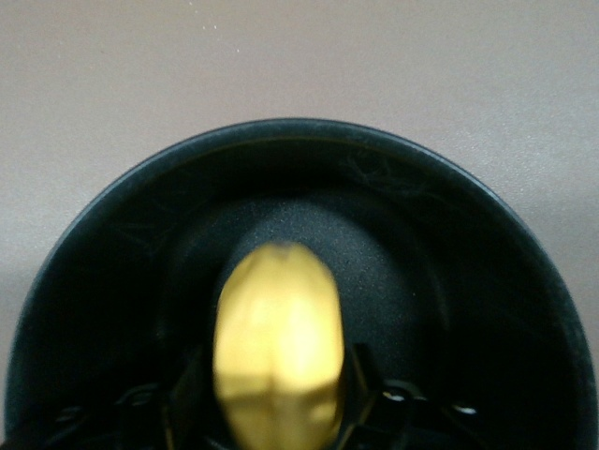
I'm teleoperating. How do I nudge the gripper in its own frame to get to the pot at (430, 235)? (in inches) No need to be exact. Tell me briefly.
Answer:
3 inches right, 2 inches up and 0 inches forward to reach the pot at (430, 235).
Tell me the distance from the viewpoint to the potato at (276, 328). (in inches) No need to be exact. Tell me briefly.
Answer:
That's 5 inches.
